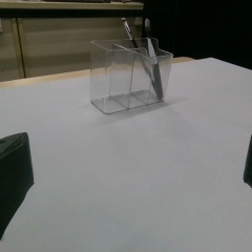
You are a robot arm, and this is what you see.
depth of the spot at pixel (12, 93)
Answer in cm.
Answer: 39.5
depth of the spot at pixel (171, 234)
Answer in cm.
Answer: 19.2
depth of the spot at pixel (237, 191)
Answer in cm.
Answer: 24.3
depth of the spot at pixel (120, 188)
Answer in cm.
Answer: 23.1
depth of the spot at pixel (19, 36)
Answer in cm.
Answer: 134.5
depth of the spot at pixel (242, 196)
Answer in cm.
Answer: 23.7
